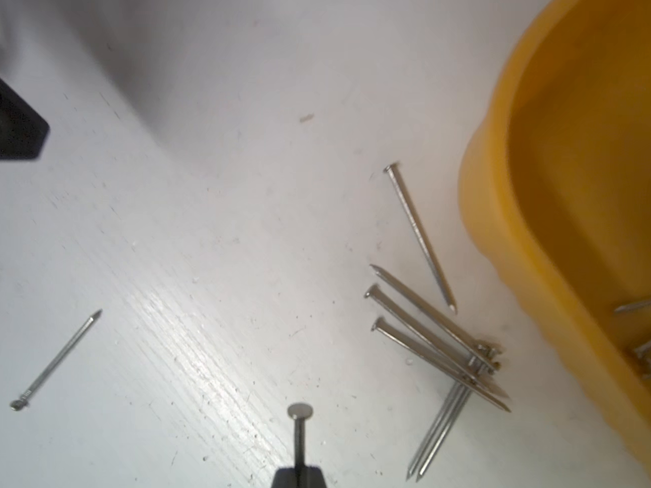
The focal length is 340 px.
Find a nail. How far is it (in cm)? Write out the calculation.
Pixel: (391, 169)
Edges: (389, 165), (449, 308)
Span in the image = sqrt((449 - 389)^2 + (308 - 165)^2) = 155 px
True span: about 7.1 cm
Distance = focal length * true span / span in the image = 340 * 7.1 / 155 = 15.6 cm
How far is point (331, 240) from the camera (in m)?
0.17
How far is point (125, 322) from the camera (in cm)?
18.4
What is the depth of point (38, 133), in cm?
11.0
